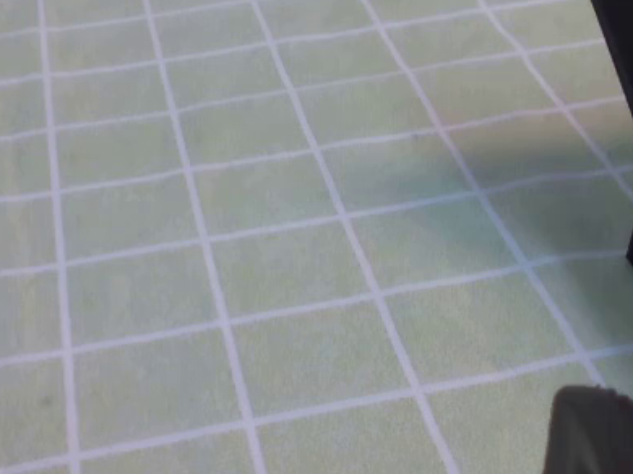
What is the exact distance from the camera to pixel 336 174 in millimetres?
347

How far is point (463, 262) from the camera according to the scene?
31.2 centimetres

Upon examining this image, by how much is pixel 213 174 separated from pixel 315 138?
0.136ft

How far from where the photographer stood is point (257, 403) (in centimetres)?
27.2

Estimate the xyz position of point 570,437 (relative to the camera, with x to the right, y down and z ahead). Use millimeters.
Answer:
(26, 21, 105)

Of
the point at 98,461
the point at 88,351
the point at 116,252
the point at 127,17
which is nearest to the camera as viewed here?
the point at 98,461

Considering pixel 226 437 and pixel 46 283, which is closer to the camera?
pixel 226 437

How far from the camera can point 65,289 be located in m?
0.307

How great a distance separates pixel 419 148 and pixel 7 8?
0.212 meters

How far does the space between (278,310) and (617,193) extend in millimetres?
122

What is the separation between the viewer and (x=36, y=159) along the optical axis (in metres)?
0.358

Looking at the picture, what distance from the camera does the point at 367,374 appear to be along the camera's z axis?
0.914 ft

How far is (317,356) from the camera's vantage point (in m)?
0.284

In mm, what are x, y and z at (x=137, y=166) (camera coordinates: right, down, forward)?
(-65, -26, 354)

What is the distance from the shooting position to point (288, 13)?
0.433m

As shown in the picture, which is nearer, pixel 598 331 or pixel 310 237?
pixel 598 331

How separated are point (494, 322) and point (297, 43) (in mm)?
173

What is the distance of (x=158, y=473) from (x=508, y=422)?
0.094 meters

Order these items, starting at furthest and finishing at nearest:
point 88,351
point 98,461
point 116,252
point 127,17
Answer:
point 127,17 > point 116,252 > point 88,351 > point 98,461

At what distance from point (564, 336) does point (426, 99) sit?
125mm

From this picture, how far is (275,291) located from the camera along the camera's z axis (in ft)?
0.999

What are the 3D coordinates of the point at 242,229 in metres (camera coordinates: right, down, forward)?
(-0.025, -0.002, 0.326)
